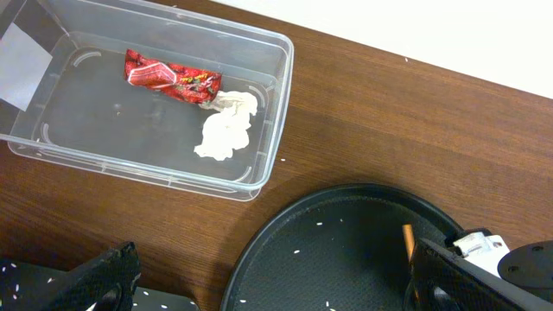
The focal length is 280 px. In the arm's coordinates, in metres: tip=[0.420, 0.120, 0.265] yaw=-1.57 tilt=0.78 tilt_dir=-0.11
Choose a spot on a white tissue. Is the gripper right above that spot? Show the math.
White tissue: at (235, 104)
Going straight down, the gripper lands at: (254, 249)
Offset right in the image ≈ -0.031 m
Offset up in the image ≈ 0.183 m
Image right, in the arm's axes = (cos(yaw), sin(yaw)) = (cos(-1.57), sin(-1.57)) = (0.001, -1.000)
Image up, in the arm's axes = (-sin(yaw), cos(yaw)) = (1.000, 0.001)
Move = offset right × image right + offset up × image up = -0.031 × (0.001, -1.000) + 0.183 × (1.000, 0.001) = (0.183, 0.031) m
New position = tip + move = (0.420, 0.120) + (0.183, 0.031) = (0.603, 0.151) m
Distance to move = √(0.183² + 0.031²) = 0.186 m
Lined up (within 0.02 m)? 0.186 ≥ 0.02, so no
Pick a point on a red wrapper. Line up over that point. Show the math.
Red wrapper: at (187, 83)
Going straight down, the gripper lands at: (254, 249)
Offset right in the image ≈ -0.099 m
Offset up in the image ≈ 0.214 m
Image right, in the arm's axes = (cos(yaw), sin(yaw)) = (cos(-1.57), sin(-1.57)) = (0.001, -1.000)
Image up, in the arm's axes = (-sin(yaw), cos(yaw)) = (1.000, 0.001)
Move = offset right × image right + offset up × image up = -0.099 × (0.001, -1.000) + 0.214 × (1.000, 0.001) = (0.214, 0.099) m
New position = tip + move = (0.420, 0.120) + (0.214, 0.099) = (0.634, 0.219) m
Distance to move = √(0.214² + 0.099²) = 0.236 m
Lined up before the move (within 0.02 m)? 0.236 ≥ 0.02, so no
